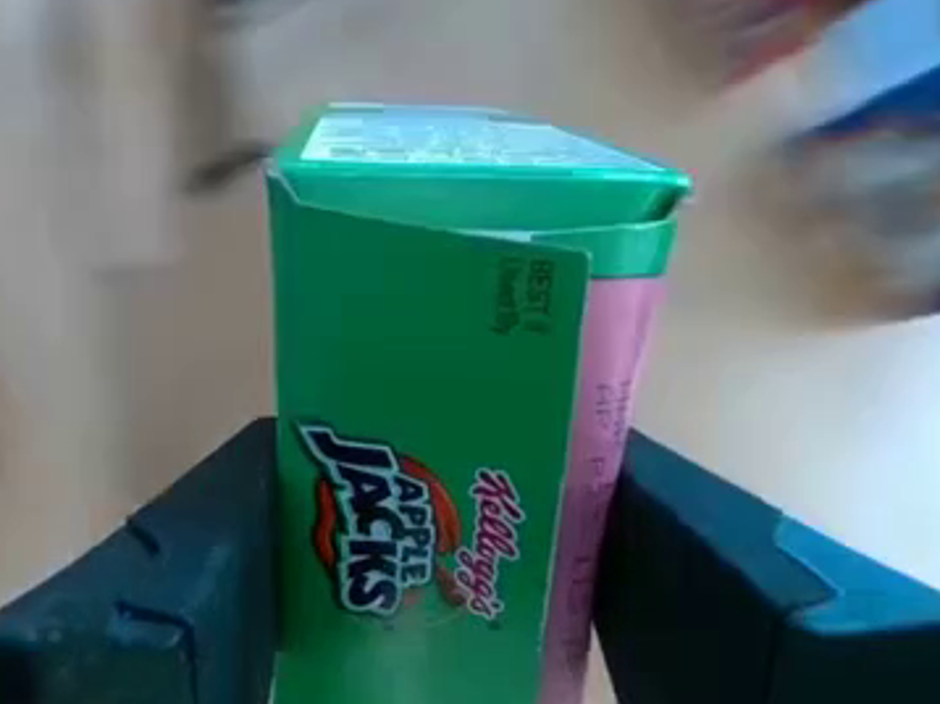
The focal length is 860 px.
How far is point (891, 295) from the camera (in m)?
0.28
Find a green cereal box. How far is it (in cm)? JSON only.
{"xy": [473, 229], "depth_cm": 7.1}
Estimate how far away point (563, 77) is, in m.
0.30
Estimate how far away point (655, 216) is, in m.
0.07
